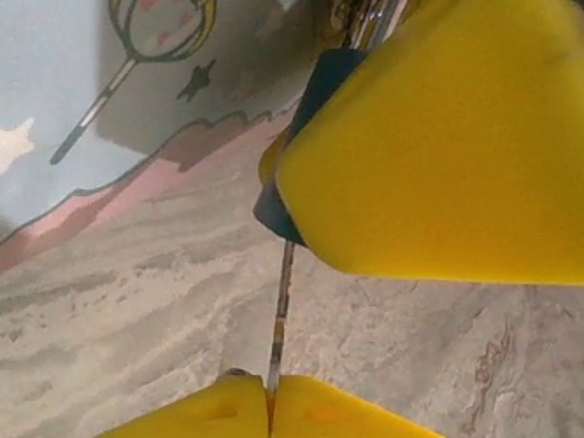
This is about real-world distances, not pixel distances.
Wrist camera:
The spot at pixel (562, 172) and the spot at pixel (242, 347) sit about 13.2 cm from each other.
The spot at pixel (525, 195) and the spot at pixel (67, 361) sit about 10.9 cm from each other.
The spot at pixel (18, 282) and the spot at pixel (272, 396) sit about 8.0 cm from each other.
In this image, the depth of the spot at pixel (562, 172) is roughly 6.7 cm.
